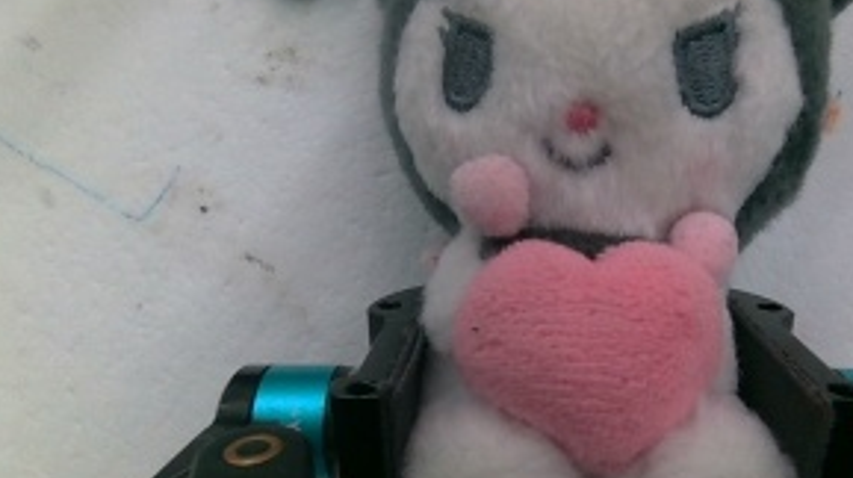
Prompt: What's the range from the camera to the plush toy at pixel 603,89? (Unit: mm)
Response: approx. 73mm

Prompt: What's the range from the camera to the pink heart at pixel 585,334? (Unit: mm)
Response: approx. 59mm

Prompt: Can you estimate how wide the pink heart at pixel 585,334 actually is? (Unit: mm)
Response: approx. 24mm

